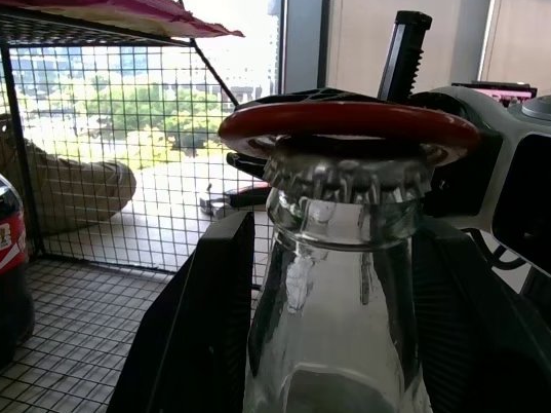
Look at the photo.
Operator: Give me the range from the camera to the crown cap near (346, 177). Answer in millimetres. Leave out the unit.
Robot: 70
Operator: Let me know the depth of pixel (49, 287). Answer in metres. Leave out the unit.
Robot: 0.35
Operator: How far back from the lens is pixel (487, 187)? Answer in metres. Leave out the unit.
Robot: 0.15
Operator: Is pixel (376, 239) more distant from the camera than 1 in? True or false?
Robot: True.
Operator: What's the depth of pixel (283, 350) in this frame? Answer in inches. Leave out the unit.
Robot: 4
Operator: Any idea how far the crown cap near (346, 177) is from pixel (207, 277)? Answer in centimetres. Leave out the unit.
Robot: 3
